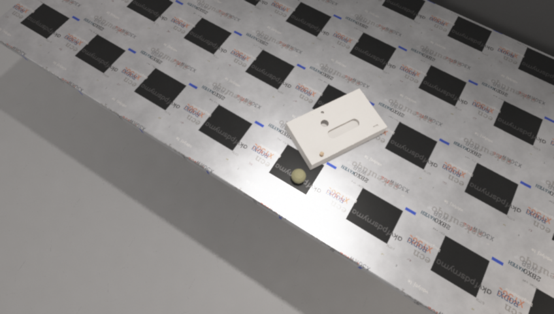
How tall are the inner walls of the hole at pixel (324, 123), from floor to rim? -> About 0.019 m.
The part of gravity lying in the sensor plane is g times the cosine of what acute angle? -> About 68°.
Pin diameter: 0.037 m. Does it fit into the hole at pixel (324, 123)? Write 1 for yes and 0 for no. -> 0
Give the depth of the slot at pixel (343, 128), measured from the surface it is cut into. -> About 0.009 m.
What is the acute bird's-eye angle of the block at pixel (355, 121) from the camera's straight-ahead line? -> About 59°.
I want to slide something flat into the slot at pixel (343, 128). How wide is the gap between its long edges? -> About 0.022 m.
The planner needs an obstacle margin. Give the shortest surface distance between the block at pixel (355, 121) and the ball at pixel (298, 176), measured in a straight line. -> About 0.018 m.
